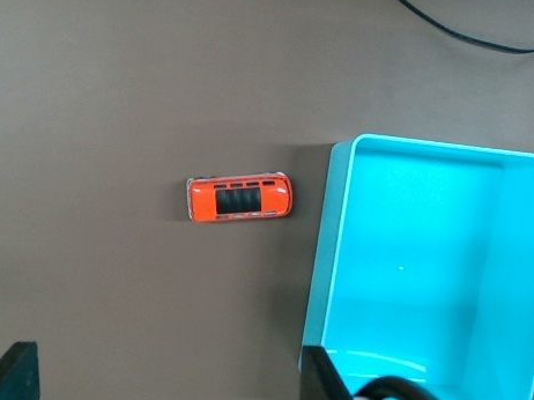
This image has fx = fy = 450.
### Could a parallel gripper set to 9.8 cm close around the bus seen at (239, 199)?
yes

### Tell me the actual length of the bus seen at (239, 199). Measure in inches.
I'd put the bus seen at (239, 199) at 4.6 in.

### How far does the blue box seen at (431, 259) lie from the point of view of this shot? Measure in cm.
Estimated at 55.8 cm.

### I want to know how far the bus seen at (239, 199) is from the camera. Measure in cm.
Around 49.9 cm.

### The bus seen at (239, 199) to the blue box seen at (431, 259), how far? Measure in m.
That's roughly 0.264 m.

